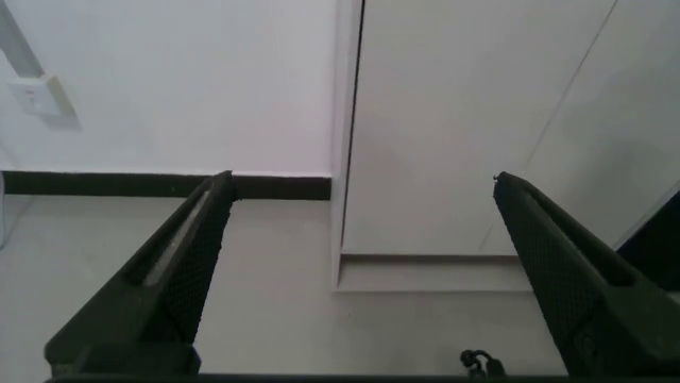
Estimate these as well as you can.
> Pick the nearer of the spot at pixel (372, 60) and the spot at pixel (581, 213).
spot at pixel (372, 60)
> I'm checking: the spot at pixel (193, 155) further than 500 mm from the camera? (yes/no)
yes
> What's the range from the camera to the spot at pixel (362, 346)? [millimetres] Leave out the unit.
574
> Distance of the spot at pixel (156, 21) from the lens? [millimetres] Leave out the unit.
535
> Check whether the distance from the camera to the spot at pixel (299, 37) exceeds 300 mm. (yes/no)
yes
